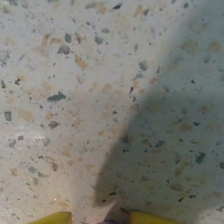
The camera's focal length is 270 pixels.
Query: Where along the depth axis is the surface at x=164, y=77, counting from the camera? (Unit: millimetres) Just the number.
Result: 76
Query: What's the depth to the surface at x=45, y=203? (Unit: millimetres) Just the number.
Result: 95
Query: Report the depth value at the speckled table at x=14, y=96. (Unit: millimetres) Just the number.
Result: 82
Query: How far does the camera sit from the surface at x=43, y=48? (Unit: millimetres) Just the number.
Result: 76
